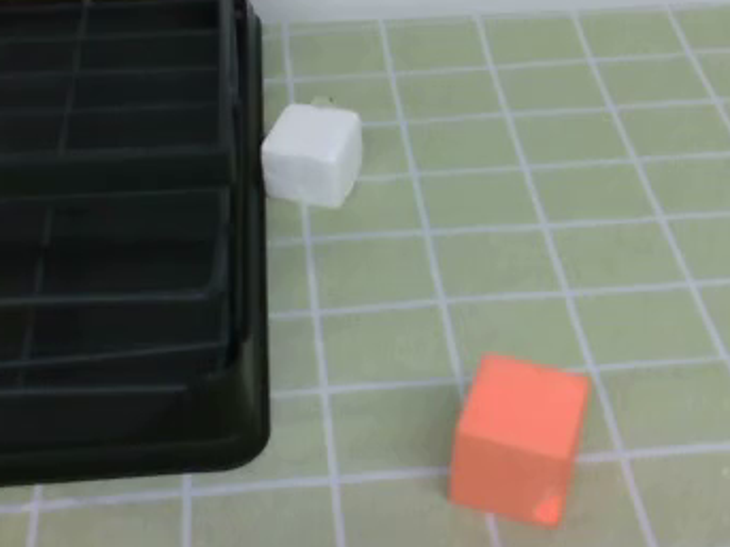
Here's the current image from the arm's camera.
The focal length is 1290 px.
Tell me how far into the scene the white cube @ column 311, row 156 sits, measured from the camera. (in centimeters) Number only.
54.3
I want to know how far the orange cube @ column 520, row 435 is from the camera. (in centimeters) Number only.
41.4
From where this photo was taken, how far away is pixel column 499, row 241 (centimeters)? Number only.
53.7
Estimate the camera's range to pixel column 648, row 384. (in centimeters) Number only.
47.7
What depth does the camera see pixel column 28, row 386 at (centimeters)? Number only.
43.0
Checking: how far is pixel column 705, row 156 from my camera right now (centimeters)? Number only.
58.3
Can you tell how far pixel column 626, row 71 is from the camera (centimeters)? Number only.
63.5
